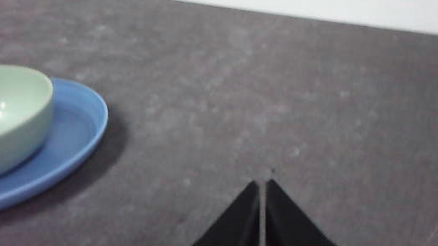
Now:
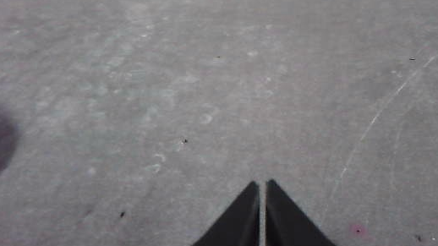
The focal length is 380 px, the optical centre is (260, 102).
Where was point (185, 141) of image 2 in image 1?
[272, 170]
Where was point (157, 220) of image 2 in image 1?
hidden
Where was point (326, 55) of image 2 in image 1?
[421, 108]
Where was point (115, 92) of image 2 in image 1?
[213, 110]
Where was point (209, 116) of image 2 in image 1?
[297, 150]
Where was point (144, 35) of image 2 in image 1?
[243, 60]
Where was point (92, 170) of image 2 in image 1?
[188, 181]
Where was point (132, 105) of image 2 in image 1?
[227, 125]
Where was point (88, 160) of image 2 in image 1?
[185, 170]
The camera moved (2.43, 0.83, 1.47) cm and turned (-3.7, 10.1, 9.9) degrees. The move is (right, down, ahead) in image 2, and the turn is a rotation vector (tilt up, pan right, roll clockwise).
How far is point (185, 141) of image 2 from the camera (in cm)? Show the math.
In image 1: (272, 170)
Lens distortion: small
With the camera's turn undone = (272, 170) rotated by (3.7, -10.1, -9.9) degrees = (215, 148)
Parallax in x = 215 − 185 = 30 px
Pixels from centre = 215 − 260 = -45 px
Depth = (focal length × move right − pixels from centre × move ahead) / parallax = (380 × 2.43 − (-45) × 1.47) / 30 = (923.4 − (-66.15)) / 30 = 989.55 / 30 = 33.0 cm
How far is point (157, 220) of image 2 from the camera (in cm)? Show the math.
In image 1: hidden, so can't triangulate
Estimated depth ≈ 25.8 cm
